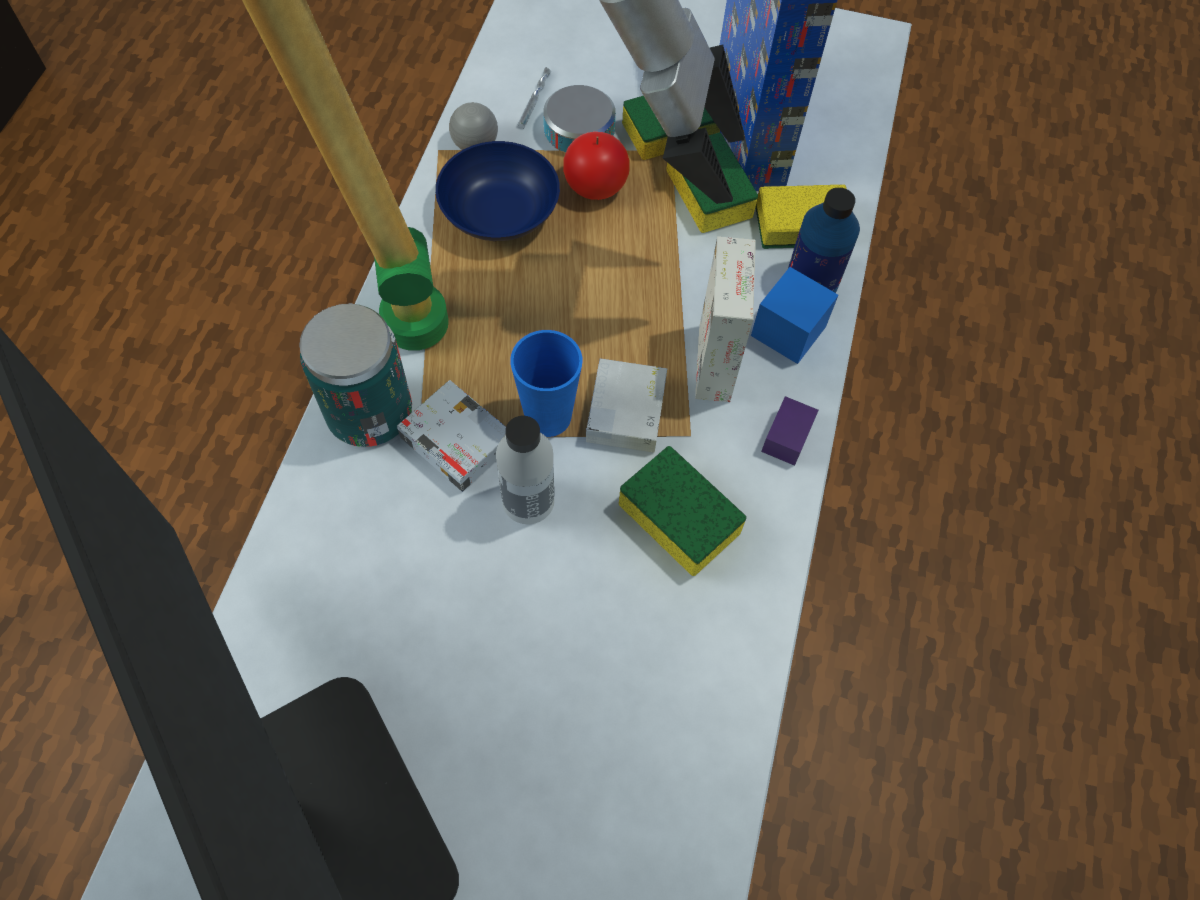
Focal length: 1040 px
<question>Compute the depth of the box @ <453, 435> in camera coordinates. [cm] Number only.</question>
<answer>102.8</answer>
<question>Report the point-to-point distance between the jar @ <355, 374> and the box @ <453, 435>. [cm] Number only.</question>
<answer>13.1</answer>
<question>What's the camera depth reading for the block @ <789, 430>, in cm? Number only.</question>
<answer>104.0</answer>
<question>What is the distance between the camera and point <798, 202>, in cm? Number only.</question>
<answer>117.0</answer>
